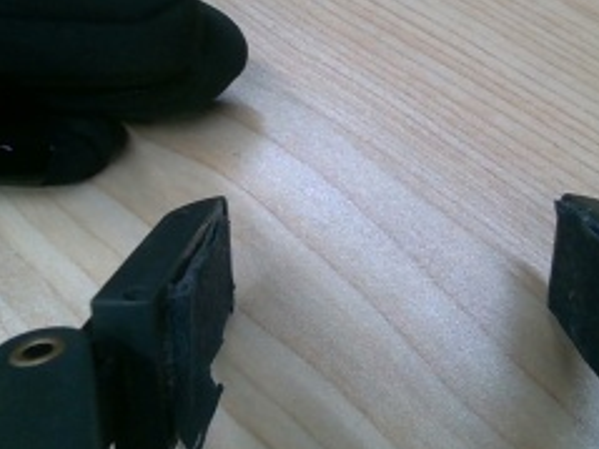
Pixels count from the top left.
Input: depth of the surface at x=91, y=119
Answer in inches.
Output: Depth: 4.8 inches.
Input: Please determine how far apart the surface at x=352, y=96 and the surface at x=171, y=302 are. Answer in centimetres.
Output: approx 8.2 centimetres
